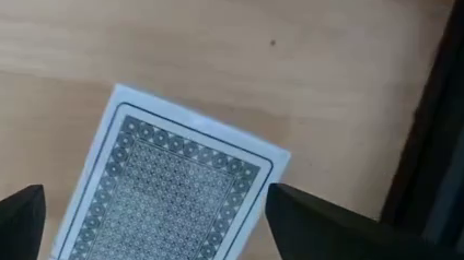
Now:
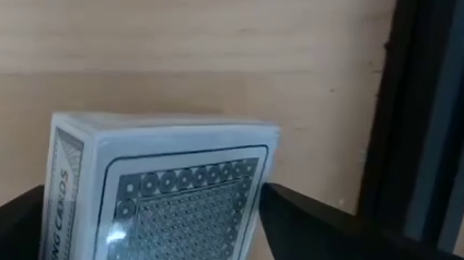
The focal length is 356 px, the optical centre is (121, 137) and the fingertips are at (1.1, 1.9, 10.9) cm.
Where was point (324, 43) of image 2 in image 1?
[358, 101]
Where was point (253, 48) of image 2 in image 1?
[296, 96]
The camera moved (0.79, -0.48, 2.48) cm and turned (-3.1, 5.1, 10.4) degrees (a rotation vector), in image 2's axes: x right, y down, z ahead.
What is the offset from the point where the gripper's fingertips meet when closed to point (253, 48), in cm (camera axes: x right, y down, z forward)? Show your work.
In image 1: (296, 96)
Lens distortion: small
Corrected for the turn = (296, 96) rotated by (3.1, -5.1, -10.4) degrees = (248, 51)
Shift in x = 248 - 253 = -5 px, too small to triangulate
Depth by eye ~ 10.9 cm
Right of the camera = (x - centre x) * depth / focal length = (253 - 121) * 10.9 / 356 = 4.0 cm
Down from the camera = (y - centre y) * depth / focal length = (48 - 137) * 10.9 / 356 = -2.7 cm
Offset = (right, down, depth) - fingertips = (4.0, -2.7, 10.9) - (1.1, 1.9, 10.9) = (2.9, -4.6, 0.0) cm
Between the fingers? no
